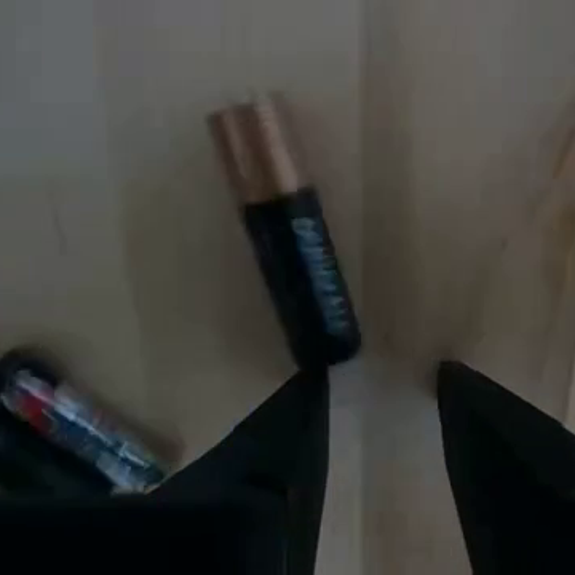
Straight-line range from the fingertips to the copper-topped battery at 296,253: 3.4 cm.
